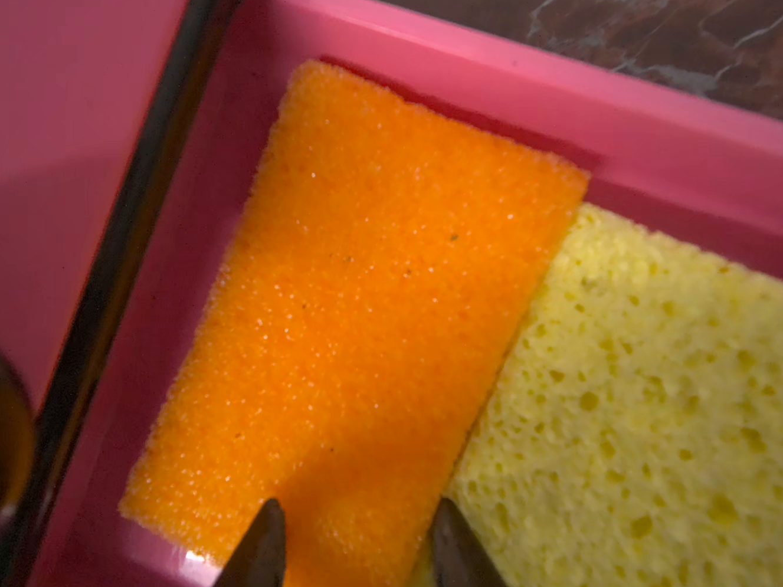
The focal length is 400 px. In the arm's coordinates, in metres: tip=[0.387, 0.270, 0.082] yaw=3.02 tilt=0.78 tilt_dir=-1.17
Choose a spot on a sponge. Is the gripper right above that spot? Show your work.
Sponge: pixel (692, 478)
Where the gripper would land: (357, 515)
Offset right in the image ≈ 0.069 m
Offset up in the image ≈ 0.011 m
Image right, in the arm's axes = (cos(yaw), sin(yaw)) = (cos(3.02), sin(3.02)) = (-0.993, 0.121)
Image up, in the arm's axes = (-sin(yaw), cos(yaw)) = (-0.121, -0.993)
Move = offset right * image right + offset up * image up = 0.069 * (-0.993, 0.121) + 0.011 * (-0.121, -0.993) = (-0.070, -0.003) m
New position = tip + move = (0.387, 0.270) + (-0.070, -0.003) = (0.317, 0.267) m
Length of the move = sqrt((-0.070)^2 + (-0.003)^2) = 0.070 m
Lined up (within 0.02 m)? 0.070 >= 0.02, so no
